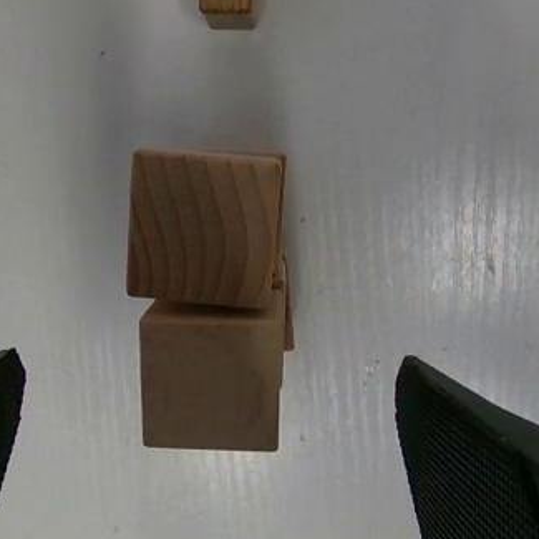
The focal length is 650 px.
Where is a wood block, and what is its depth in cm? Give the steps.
Location: (206, 211)
Edge pixels: (129, 225), (280, 232)
Apparent span = √((280 − 129)² + (232 − 225)²) = 151 px
True span ≈ 3.1 cm
Depth = focal length × true span ÷ apparent span = 650 × 3.1 ÷ 151 = 13.3 cm
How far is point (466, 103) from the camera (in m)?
0.205
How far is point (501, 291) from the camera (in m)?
0.218
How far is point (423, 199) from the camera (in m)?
0.213
